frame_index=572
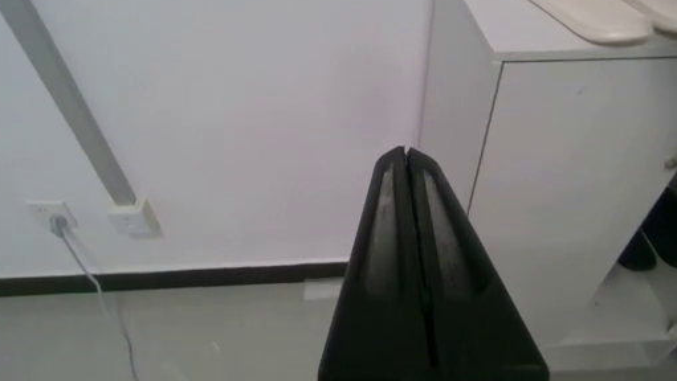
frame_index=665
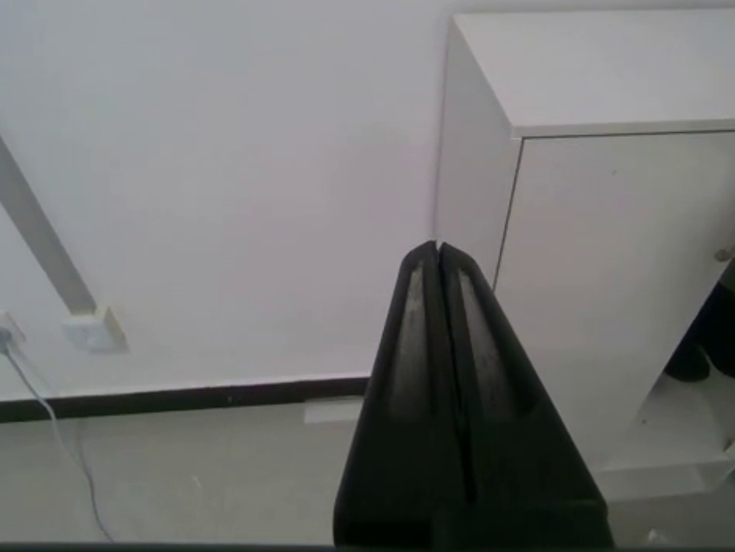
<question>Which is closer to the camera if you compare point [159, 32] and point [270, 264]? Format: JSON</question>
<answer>{"answer": "point [159, 32]"}</answer>
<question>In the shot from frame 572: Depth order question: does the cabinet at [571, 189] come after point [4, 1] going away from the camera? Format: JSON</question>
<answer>{"answer": false}</answer>
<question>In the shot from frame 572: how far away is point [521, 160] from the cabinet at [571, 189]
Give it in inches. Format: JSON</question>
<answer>{"answer_in": 3.2}</answer>
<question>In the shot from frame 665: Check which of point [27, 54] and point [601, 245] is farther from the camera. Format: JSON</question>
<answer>{"answer": "point [27, 54]"}</answer>
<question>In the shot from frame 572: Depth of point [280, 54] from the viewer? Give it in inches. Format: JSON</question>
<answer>{"answer_in": 23.2}</answer>
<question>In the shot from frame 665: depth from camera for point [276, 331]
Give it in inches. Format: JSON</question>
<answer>{"answer_in": 31.9}</answer>
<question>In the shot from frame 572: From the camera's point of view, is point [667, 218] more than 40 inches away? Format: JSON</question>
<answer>{"answer": false}</answer>
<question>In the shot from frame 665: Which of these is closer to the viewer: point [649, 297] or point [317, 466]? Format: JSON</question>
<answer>{"answer": "point [649, 297]"}</answer>
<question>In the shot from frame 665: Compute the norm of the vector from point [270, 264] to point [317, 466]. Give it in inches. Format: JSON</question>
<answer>{"answer_in": 14.4}</answer>
